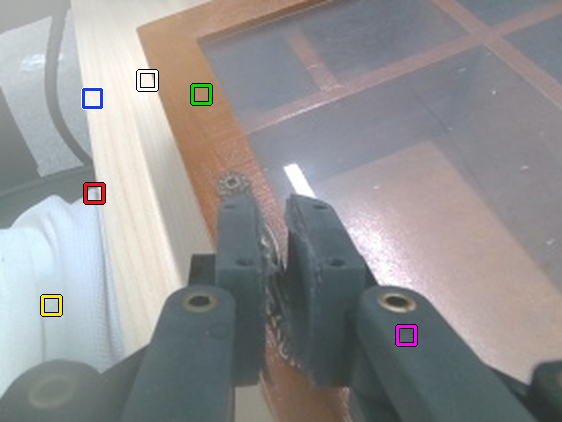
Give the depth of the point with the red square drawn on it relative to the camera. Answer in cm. 35.0cm
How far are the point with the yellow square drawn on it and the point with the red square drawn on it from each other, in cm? 10.6cm
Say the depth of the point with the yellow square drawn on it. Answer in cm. 27.7cm
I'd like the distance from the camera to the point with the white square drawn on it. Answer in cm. 28.1cm
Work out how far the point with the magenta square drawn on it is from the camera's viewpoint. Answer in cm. 6.6cm
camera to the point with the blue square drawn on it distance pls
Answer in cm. 27.8cm
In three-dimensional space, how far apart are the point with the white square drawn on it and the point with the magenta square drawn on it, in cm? 26.1cm
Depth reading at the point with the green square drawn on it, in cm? 18.7cm
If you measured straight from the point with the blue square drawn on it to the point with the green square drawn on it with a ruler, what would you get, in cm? 13.1cm
